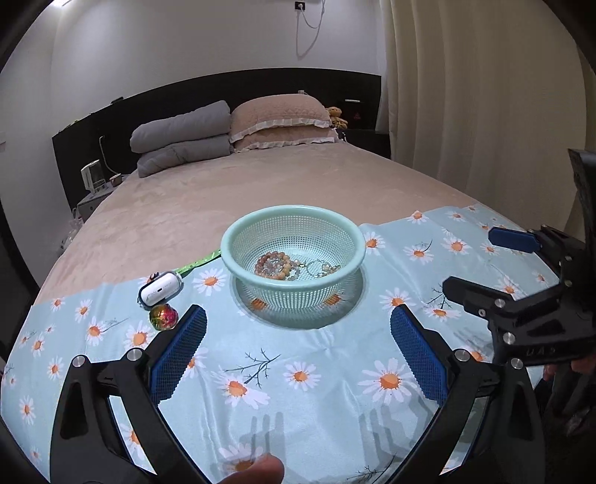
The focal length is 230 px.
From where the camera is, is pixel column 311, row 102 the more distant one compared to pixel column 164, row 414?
yes

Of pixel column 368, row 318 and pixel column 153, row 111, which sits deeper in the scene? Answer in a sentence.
Pixel column 153, row 111 is more distant.

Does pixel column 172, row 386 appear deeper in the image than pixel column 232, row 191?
no

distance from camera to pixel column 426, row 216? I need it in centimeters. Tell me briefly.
49.2 centimetres.

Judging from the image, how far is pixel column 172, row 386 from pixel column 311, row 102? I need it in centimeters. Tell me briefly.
About 161.6 centimetres apart.

